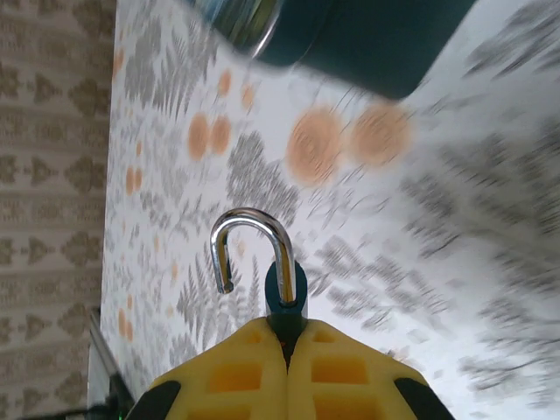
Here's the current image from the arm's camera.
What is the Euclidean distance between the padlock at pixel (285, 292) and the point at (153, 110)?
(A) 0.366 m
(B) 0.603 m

A

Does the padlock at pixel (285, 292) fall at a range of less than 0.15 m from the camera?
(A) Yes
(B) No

A

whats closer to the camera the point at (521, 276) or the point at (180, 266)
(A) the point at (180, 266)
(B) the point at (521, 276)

B

